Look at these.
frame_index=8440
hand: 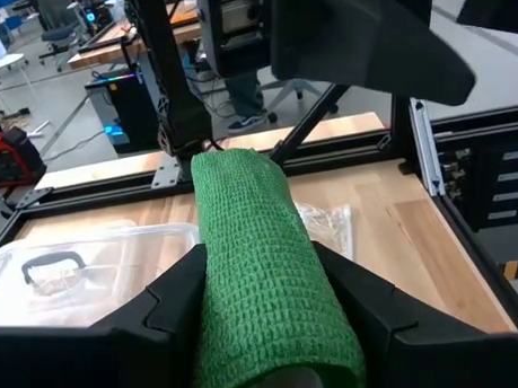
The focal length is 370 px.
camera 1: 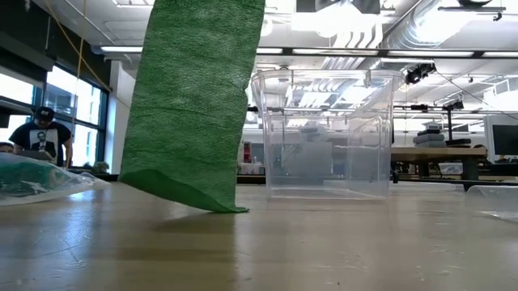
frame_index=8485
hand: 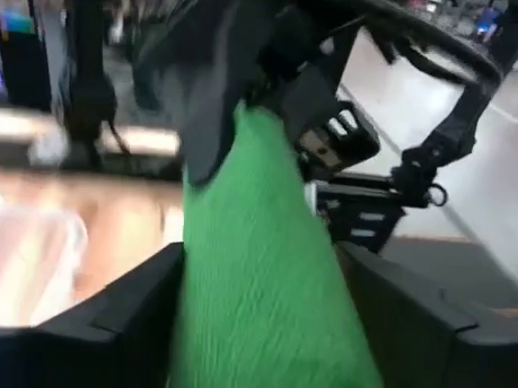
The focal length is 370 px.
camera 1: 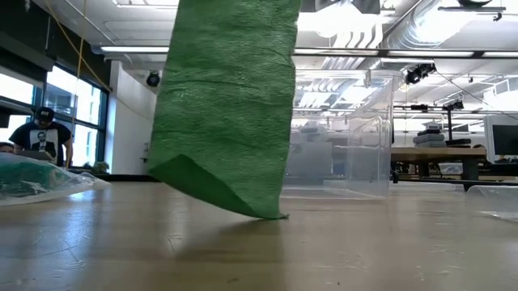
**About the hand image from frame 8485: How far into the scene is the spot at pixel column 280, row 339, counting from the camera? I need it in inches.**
Maybe 2.8 in.

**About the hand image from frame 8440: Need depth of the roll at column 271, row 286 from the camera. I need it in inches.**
Maybe 2.9 in.

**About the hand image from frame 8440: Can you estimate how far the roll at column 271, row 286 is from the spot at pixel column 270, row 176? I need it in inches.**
They're about 1.9 in apart.

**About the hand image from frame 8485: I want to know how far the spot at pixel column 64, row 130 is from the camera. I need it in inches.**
That's 21.2 in.

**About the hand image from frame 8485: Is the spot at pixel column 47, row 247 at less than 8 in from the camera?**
no

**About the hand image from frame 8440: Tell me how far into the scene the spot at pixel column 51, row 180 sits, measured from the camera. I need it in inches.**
Depth: 31.4 in.

